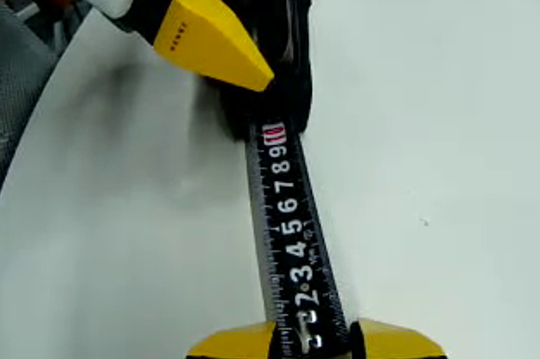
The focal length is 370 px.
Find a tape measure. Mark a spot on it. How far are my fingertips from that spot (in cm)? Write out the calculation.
Where the fingertips would meet: pixel (316, 318), depth ≈ 12.5 cm
Tape measure: pixel (301, 289), depth ≈ 12.2 cm
Forward = object depth - fingertip depth = 12.2 - 12.5 = -0.3 cm
Right of the fingertips ≈ -0.6 cm
Down from the fingertips ≈ -1.3 cm
Distance = √(forward² + right² + down²) = √((-0.3)² + (-0.6)² + (-1.3)²) = 1.5 cm
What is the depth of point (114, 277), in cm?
13.9
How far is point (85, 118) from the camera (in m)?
0.207
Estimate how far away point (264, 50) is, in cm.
15.3
